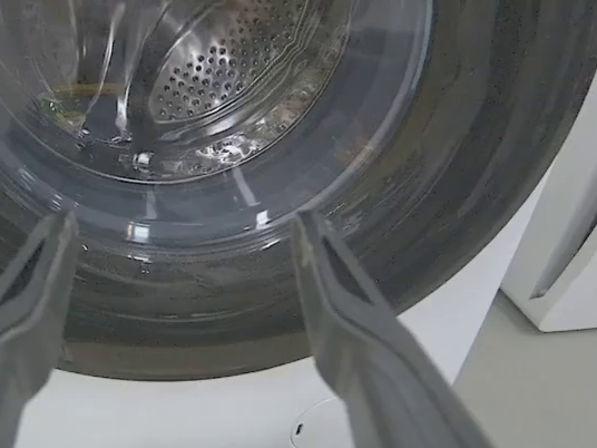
The spot at pixel (547, 289) — depth in inches? Answer: 36.2
The spot at pixel (246, 359) — depth in inches? Answer: 17.1
The spot at pixel (530, 376) — depth in inches? Answer: 34.1
The spot at pixel (234, 48) — depth in inches? Answer: 15.1
The spot at pixel (179, 363) — depth in inches? Answer: 16.5
The spot at pixel (437, 281) — depth in inches? Answer: 17.0
